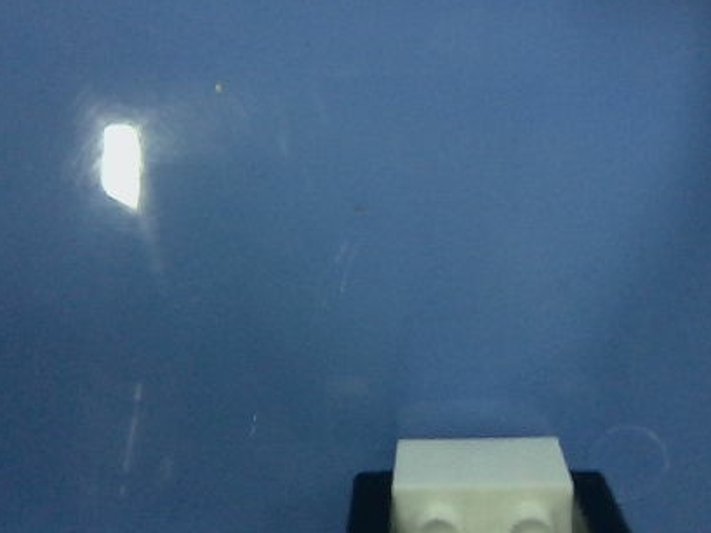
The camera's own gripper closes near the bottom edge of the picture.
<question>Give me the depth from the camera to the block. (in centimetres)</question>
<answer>Maybe 14 centimeters.</answer>
